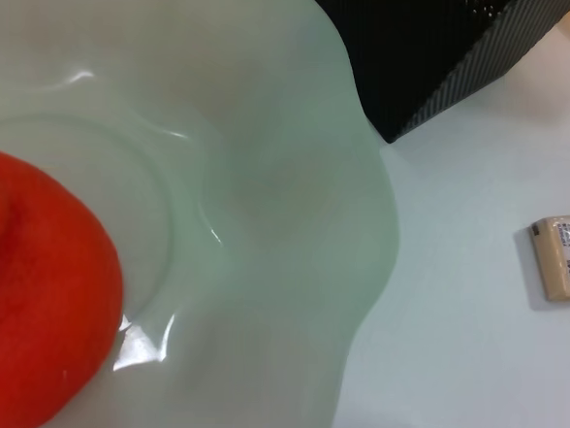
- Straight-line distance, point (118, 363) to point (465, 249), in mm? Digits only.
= 138
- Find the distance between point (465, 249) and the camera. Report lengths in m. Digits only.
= 0.237
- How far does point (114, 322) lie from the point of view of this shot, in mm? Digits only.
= 183
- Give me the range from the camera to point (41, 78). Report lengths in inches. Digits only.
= 8.8
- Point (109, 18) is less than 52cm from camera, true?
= yes
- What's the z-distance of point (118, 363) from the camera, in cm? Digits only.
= 19.9
